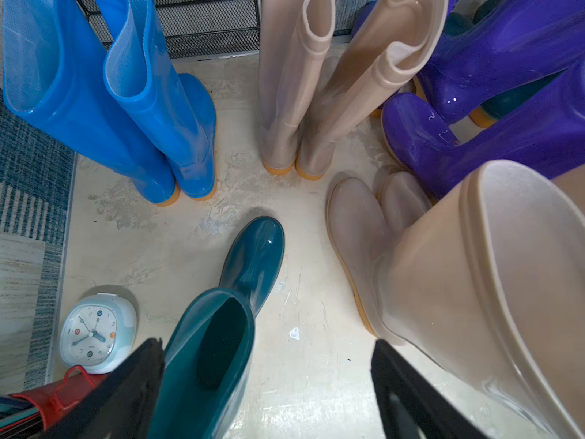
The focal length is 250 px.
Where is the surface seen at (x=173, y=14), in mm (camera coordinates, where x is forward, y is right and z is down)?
(428, -222, -358)

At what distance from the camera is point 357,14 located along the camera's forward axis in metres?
0.54

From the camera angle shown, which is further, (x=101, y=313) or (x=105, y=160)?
(x=101, y=313)

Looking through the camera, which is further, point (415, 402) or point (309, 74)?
point (309, 74)

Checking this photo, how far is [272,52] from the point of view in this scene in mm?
295

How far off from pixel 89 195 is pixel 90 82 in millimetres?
301

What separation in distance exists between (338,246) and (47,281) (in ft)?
1.61

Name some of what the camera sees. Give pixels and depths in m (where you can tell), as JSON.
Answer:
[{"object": "short teal boot", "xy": [221, 342]}, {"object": "small clock", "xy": [99, 333], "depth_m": 0.333}]

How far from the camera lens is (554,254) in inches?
7.36

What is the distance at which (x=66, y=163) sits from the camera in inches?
17.00

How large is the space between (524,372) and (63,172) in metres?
0.65

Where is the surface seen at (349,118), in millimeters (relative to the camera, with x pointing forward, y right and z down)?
(262, 58, -99)

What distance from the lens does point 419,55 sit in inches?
8.20

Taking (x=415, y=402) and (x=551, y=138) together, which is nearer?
(x=415, y=402)

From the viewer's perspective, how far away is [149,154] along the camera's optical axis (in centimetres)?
30.2

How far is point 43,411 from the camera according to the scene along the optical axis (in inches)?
9.35

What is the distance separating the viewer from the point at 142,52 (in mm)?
192

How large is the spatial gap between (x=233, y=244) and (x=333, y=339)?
0.21 metres
